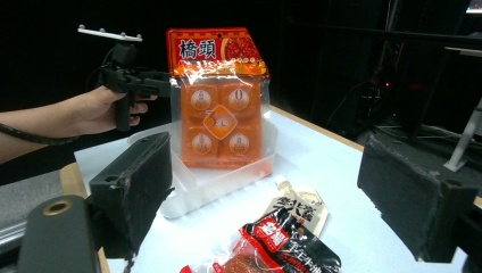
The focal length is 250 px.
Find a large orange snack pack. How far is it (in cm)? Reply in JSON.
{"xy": [218, 68], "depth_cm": 45.1}
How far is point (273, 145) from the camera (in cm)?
45.3
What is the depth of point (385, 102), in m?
1.91
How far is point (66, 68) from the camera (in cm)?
105.1
